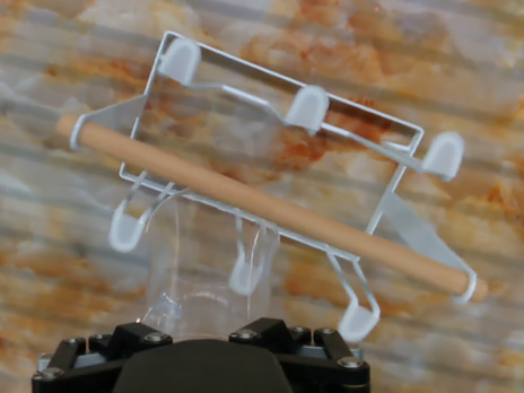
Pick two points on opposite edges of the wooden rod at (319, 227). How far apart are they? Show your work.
Physical span ~ 22.5 cm
Edges: (80, 132), (466, 286)
Apparent span = sqrt((466 - 80)**2 + (286 - 132)**2) = 416 px
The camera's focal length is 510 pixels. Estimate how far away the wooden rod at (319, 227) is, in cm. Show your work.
Depth = focal length * physical span / apparent span = 510 * 22.5 / 416 = 27.6 cm
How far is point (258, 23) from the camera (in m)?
0.433
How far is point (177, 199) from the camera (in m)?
0.449
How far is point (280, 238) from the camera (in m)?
0.481
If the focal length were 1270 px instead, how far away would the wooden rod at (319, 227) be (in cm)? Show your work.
Depth = focal length * physical span / apparent span = 1270 * 22.5 / 416 = 68.7 cm
